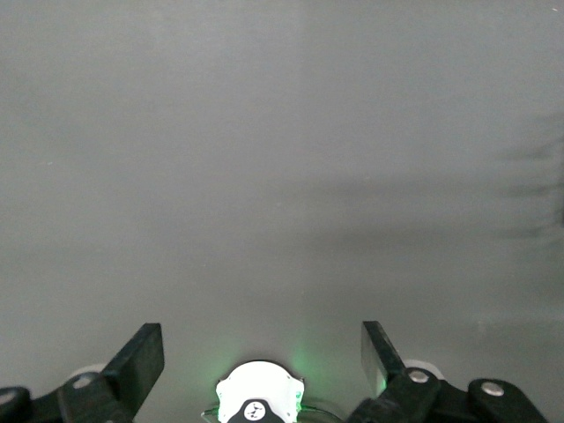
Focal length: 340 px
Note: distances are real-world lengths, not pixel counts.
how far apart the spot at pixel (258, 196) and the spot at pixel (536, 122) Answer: around 47.3 centimeters
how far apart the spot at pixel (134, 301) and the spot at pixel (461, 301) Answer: around 64.7 centimeters
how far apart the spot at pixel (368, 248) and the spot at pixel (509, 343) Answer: around 38.4 centimeters
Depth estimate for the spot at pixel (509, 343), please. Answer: around 70.7 centimeters
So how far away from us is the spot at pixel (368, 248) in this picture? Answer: around 63.1 centimeters
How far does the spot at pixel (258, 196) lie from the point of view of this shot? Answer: around 59.8 centimeters
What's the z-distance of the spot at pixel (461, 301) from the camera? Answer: around 67.2 centimeters
